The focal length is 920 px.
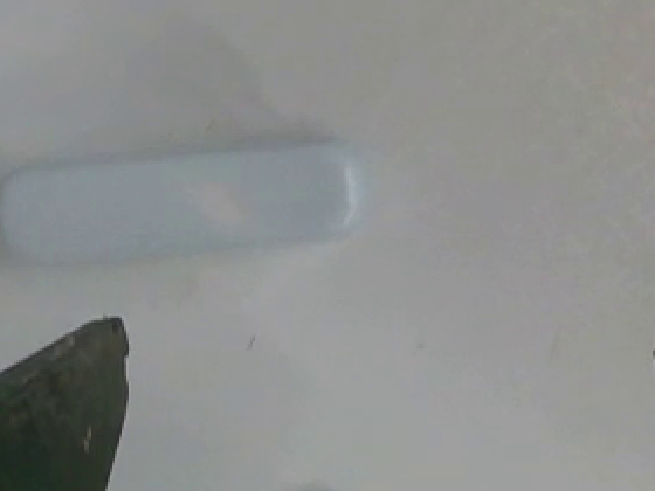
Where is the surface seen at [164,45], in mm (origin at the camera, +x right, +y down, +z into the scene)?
(-52, -64, 295)

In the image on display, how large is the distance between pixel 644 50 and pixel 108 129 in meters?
0.180

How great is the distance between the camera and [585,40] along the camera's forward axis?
300mm

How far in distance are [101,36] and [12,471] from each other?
0.690 ft

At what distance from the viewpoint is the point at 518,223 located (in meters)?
0.305

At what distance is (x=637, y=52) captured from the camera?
302 mm

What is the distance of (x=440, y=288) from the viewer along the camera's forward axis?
0.306 metres

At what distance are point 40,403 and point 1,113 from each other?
0.199m

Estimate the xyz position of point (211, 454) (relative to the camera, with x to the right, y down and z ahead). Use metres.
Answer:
(-0.038, 0.069, 0.307)

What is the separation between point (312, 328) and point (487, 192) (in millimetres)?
74

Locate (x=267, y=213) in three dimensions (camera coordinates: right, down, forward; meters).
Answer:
(-0.016, -0.009, 0.252)

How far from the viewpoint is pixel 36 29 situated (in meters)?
0.293

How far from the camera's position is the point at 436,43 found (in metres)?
0.298

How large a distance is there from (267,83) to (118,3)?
0.175ft

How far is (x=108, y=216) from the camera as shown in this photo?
0.843 feet

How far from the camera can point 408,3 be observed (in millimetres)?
297

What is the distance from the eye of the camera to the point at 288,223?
0.251 metres

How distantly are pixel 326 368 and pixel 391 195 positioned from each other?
0.061m
